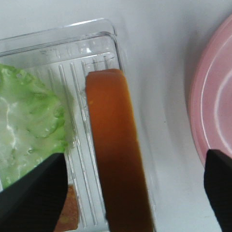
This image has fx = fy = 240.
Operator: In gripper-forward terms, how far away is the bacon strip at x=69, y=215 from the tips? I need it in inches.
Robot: 3 inches.
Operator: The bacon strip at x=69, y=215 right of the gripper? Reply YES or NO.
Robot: NO.
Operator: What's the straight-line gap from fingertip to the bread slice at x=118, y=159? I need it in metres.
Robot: 0.03 metres.
